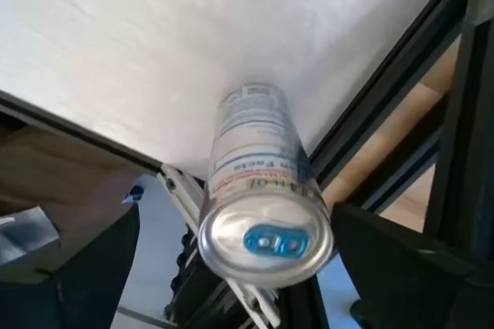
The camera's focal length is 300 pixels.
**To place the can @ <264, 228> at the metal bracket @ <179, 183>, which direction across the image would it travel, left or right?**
left

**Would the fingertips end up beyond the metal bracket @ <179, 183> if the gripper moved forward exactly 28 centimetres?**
yes

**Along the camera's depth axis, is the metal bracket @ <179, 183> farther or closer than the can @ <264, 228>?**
farther

